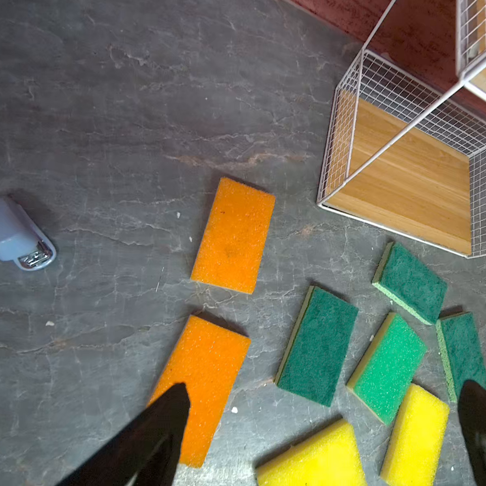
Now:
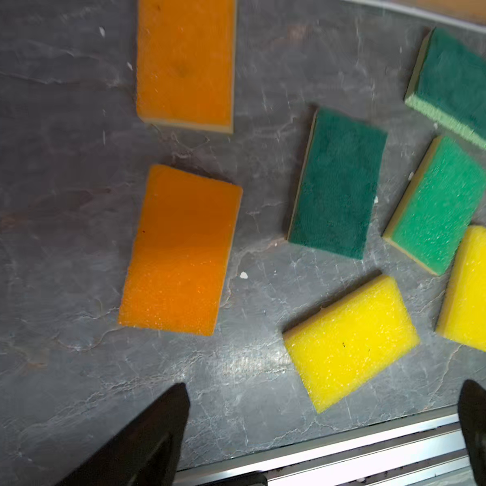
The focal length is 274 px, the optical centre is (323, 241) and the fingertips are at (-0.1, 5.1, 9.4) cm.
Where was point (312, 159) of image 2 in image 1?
[305, 323]
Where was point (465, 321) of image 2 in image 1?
[403, 469]
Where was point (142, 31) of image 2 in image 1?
[209, 225]
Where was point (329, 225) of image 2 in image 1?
[310, 376]
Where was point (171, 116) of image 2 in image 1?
[213, 282]
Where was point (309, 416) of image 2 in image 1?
out of view
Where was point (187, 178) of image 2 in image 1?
[214, 329]
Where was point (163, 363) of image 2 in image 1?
out of view
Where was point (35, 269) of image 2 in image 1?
[67, 389]
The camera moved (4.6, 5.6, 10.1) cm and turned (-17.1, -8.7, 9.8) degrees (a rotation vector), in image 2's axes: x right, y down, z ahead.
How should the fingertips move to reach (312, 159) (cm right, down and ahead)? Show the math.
Same point in image 1: (305, 323)
Lens distortion: small, but non-square pixels can throw off triangulation
Depth by eye ~ 23.9 cm
Right of the camera ~ -0.9 cm
Down from the camera ~ -6.7 cm
Offset = (right, down, depth) - fingertips = (-0.9, -6.7, 23.9) - (-0.1, 5.1, 9.4) = (-0.8, -11.8, 14.5) cm
Would closing now pinch that exact spot? no
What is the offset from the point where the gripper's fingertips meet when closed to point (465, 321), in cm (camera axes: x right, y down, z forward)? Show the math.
Same point in image 1: (403, 469)
Lens distortion: small, but non-square pixels can throw off triangulation
Depth by eye ~ 27.9 cm
Right of the camera ~ 14.5 cm
Down from the camera ~ 7.6 cm
Offset = (right, down, depth) - fingertips = (14.5, 7.6, 27.9) - (-0.1, 5.1, 9.4) = (14.6, 2.5, 18.5) cm
Would closing now pinch that exact spot? no
